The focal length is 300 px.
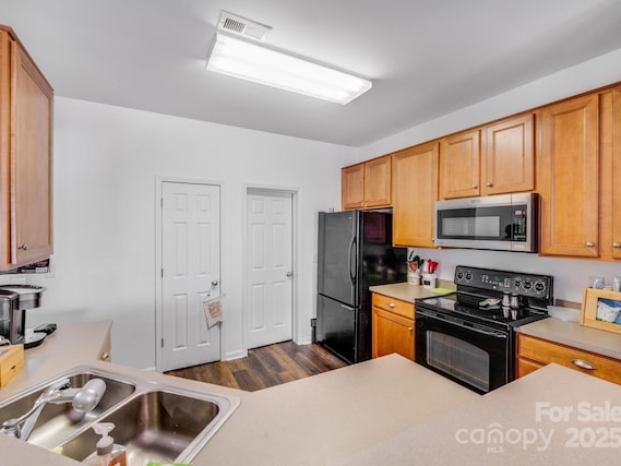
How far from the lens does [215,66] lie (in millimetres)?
1895

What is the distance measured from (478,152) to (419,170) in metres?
0.55

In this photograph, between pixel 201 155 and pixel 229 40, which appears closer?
pixel 229 40

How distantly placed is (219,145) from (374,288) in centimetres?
218

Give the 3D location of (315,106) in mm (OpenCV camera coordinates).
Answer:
(43, -1135, 2726)

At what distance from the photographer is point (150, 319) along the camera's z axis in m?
2.85

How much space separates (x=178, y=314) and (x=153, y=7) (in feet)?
8.30

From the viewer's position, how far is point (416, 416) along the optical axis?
975mm

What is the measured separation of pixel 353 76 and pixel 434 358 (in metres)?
2.17

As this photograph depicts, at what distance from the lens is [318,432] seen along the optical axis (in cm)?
87

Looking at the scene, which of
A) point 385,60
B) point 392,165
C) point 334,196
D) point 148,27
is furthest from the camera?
point 334,196

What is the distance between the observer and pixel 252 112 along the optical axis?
9.40 feet

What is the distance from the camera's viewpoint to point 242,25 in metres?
1.63

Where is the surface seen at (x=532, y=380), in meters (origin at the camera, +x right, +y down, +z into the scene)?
(0.73, 0.49, 1.03)

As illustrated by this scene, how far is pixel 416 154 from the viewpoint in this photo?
9.52 ft

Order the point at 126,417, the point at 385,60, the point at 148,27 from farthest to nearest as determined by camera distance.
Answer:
the point at 385,60 > the point at 148,27 > the point at 126,417

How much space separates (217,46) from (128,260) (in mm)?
2032

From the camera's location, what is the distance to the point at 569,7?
1557 mm

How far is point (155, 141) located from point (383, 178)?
7.61 feet

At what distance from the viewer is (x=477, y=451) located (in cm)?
65

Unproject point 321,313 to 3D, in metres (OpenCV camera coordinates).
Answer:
(0.12, 0.98, 3.69)

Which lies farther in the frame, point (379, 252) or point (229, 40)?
point (379, 252)

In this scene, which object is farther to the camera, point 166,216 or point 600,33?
point 166,216
